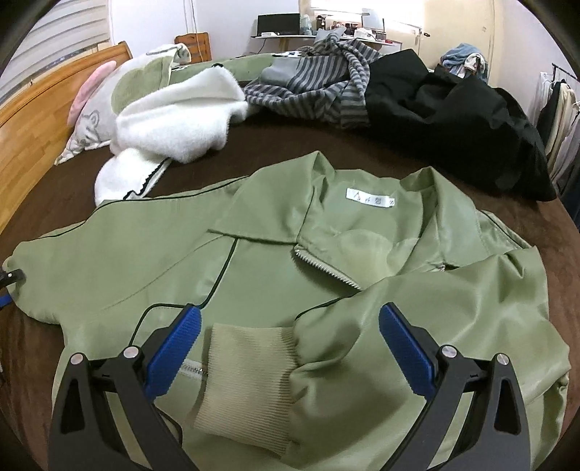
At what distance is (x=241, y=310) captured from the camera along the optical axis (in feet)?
0.56

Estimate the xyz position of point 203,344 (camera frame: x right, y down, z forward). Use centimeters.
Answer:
(-6.5, 7.9, 15.0)

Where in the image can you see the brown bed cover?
[483,200]

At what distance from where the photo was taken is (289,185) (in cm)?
23.6

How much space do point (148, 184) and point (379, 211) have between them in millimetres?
345

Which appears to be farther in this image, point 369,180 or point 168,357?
point 369,180

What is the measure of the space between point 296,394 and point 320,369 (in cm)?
2.1

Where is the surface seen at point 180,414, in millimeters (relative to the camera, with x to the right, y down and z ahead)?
(-78, 124, 110)

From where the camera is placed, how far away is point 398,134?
1.026ft

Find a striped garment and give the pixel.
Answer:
[318,86]

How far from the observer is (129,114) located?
0.33 metres

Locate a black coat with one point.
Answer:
(452, 119)

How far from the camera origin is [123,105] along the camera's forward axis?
0.47 meters

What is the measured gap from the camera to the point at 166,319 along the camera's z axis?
158 millimetres

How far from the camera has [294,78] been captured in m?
0.44

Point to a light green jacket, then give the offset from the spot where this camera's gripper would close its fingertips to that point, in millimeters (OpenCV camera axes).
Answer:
(275, 253), offset (-13, -26, 74)

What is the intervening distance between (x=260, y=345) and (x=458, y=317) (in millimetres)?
143

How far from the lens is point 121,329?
142 mm

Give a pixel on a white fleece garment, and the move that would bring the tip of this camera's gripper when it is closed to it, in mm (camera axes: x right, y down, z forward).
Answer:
[174,119], offset (-208, -257, 192)

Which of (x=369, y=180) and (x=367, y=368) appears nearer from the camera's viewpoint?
(x=367, y=368)

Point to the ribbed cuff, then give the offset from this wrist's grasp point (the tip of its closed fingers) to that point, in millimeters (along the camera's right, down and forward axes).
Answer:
(246,380), offset (-30, 61, 3)

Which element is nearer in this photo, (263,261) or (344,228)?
(263,261)

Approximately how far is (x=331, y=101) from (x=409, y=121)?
0.16 metres
